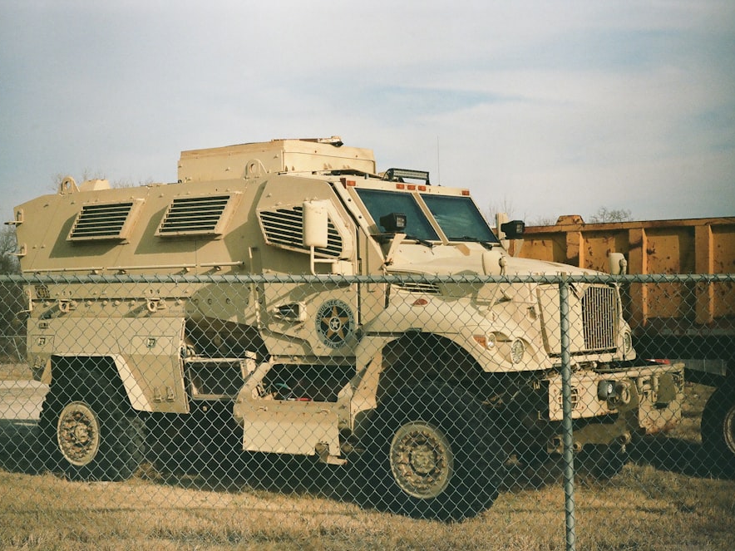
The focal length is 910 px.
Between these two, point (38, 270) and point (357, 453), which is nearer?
point (357, 453)

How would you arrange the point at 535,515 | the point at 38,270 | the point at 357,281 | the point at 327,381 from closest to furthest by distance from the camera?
the point at 357,281 < the point at 535,515 < the point at 327,381 < the point at 38,270

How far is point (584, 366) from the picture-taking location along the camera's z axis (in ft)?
25.2

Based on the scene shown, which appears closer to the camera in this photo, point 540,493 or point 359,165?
point 540,493

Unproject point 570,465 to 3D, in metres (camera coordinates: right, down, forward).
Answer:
(1.18, 1.10, 5.26)

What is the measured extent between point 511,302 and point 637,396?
52.9 inches

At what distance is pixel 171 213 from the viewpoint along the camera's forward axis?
8921 millimetres

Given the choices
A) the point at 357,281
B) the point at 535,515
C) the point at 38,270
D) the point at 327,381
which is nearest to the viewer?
the point at 357,281

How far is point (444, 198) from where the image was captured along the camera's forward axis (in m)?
9.07

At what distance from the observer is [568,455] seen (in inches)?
208

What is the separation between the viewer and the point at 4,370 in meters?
15.6

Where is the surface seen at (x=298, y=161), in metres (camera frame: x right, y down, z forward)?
(-0.69, -1.14, 9.07)

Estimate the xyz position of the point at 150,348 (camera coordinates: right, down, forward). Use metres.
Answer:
(-2.04, 0.69, 8.52)

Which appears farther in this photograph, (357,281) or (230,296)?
(230,296)

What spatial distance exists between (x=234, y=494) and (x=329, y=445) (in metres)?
1.09

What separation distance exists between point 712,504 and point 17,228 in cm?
757

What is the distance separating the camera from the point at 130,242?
30.0ft

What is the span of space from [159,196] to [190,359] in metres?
1.78

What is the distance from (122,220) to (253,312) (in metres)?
1.90

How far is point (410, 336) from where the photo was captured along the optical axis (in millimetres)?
7201

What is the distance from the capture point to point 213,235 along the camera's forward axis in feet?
28.3

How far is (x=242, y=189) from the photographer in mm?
8690

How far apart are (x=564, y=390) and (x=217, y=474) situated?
469 centimetres
